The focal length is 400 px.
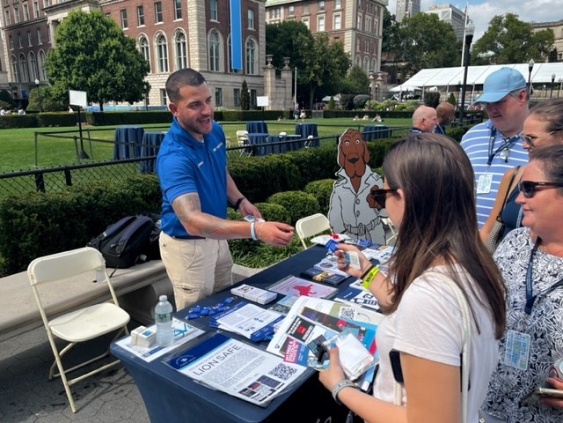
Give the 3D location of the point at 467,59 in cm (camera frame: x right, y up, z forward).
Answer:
(653, 532, 1407)

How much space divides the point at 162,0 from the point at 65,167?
52.6 m

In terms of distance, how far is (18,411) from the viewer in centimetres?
286

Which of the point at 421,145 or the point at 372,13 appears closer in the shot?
the point at 421,145

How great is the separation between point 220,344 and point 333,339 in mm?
549

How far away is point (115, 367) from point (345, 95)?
59.8 meters

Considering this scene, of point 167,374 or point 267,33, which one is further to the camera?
point 267,33

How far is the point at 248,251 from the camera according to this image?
16.7 ft

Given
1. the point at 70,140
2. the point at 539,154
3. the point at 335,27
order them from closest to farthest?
the point at 539,154 → the point at 70,140 → the point at 335,27

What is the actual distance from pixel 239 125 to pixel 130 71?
569 inches

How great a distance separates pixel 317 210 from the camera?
6441 mm

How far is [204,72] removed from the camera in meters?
48.8

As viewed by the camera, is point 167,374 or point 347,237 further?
point 347,237

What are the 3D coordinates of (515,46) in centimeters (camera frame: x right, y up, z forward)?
(3450, 2436, 5925)

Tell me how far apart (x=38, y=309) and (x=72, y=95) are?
10094 mm

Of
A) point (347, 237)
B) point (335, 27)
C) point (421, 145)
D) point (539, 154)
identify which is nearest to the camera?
point (421, 145)

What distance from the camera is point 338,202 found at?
4.05 meters

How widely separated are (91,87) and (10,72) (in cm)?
4832

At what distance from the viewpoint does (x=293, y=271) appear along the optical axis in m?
2.94

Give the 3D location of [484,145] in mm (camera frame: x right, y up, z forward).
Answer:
(1616, 522, 3197)

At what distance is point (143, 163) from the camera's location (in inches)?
283

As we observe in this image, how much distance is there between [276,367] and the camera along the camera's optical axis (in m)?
1.77

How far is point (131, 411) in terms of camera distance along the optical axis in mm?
2887
